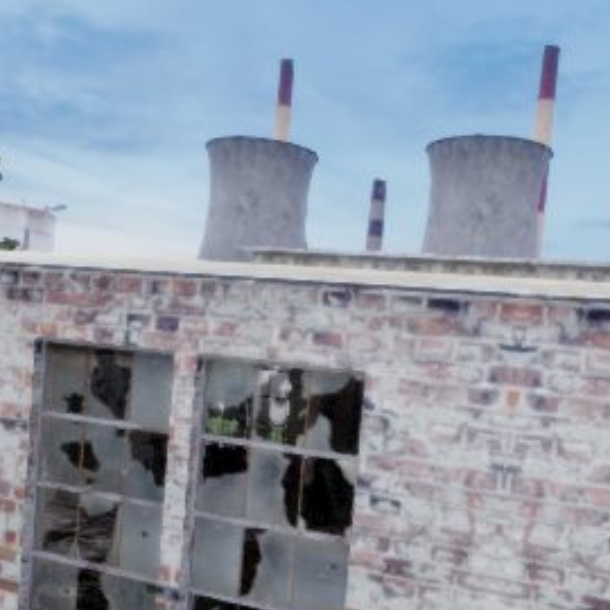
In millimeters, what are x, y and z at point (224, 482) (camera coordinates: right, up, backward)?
(-2286, -5197, -20582)

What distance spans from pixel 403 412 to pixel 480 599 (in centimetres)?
170

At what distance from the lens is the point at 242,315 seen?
6.85 m

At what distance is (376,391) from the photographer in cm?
628

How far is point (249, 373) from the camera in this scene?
20.5 metres

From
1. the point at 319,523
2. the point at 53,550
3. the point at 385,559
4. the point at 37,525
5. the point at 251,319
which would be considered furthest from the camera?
the point at 319,523

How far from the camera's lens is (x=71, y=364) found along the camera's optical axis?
18591 millimetres

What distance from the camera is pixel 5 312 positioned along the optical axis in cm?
798

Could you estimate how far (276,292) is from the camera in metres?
6.73

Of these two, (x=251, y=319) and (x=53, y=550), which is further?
(x=53, y=550)

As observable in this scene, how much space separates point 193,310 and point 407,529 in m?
2.90

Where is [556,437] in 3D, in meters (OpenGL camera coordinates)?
(2.04, -1.08, -5.65)

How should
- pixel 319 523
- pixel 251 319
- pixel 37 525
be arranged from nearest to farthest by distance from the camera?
pixel 251 319 → pixel 37 525 → pixel 319 523

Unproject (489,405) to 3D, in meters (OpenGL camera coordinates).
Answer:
(1.54, -0.86, -5.89)

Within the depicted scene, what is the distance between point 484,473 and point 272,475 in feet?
43.2

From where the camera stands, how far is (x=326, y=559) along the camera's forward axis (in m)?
14.1

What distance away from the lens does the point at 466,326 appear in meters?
6.02

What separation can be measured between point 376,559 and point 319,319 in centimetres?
219

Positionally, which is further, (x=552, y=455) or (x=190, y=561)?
(x=190, y=561)

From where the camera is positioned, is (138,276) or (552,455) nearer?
(552,455)

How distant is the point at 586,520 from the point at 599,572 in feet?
1.38

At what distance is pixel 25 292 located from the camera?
7889 millimetres

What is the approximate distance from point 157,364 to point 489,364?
604cm
